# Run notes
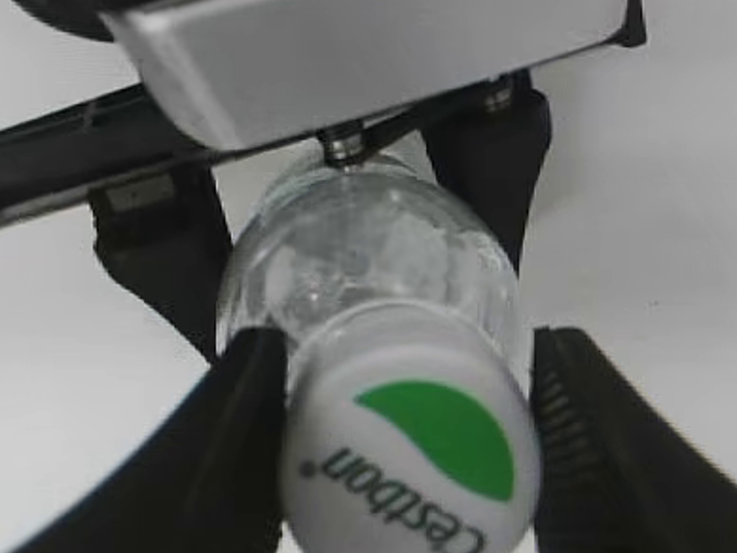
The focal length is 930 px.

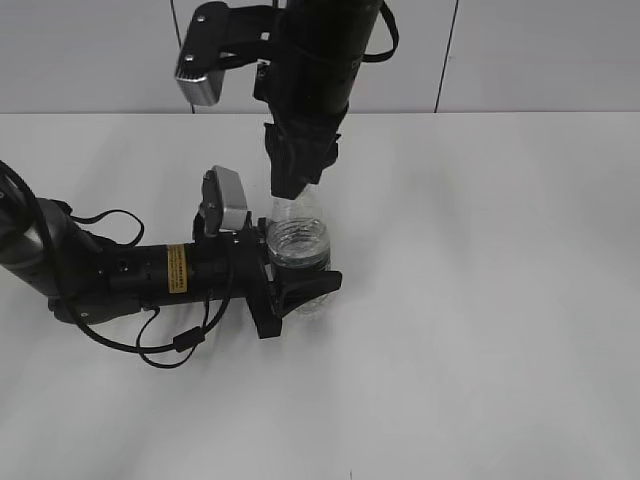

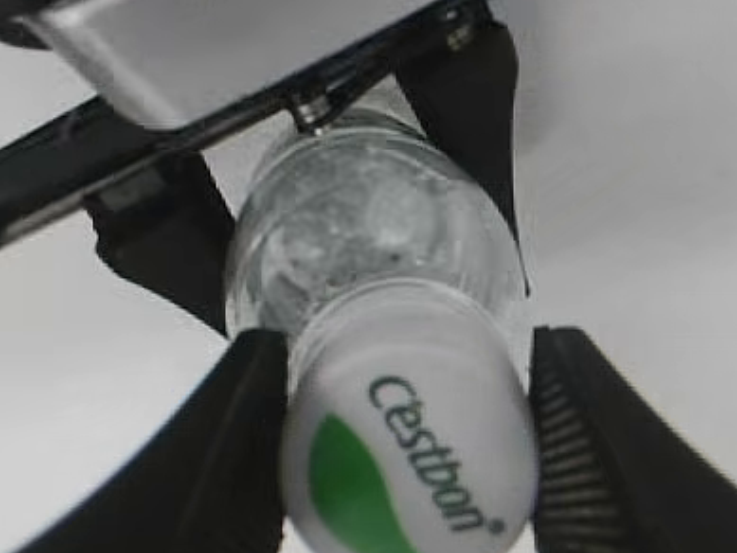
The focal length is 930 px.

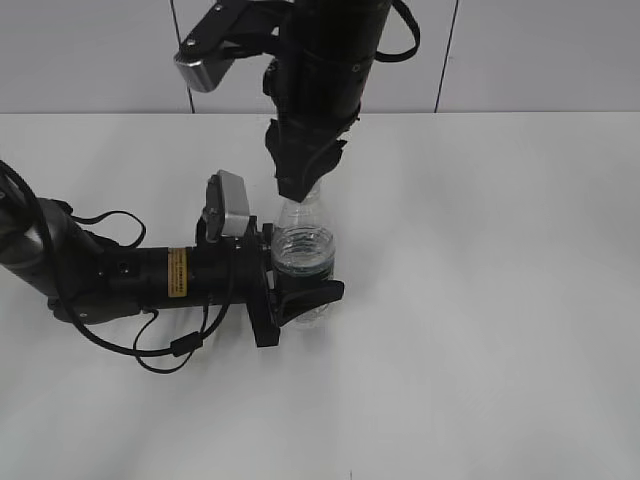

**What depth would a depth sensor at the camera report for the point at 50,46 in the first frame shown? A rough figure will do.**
0.26 m

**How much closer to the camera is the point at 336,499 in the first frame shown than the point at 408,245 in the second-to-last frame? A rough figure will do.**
0.06 m

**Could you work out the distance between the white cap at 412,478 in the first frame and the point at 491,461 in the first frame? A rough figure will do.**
0.01 m

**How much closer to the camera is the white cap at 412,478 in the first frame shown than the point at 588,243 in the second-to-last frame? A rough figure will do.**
0.18 m

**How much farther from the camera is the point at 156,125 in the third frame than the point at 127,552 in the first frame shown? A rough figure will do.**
0.06 m

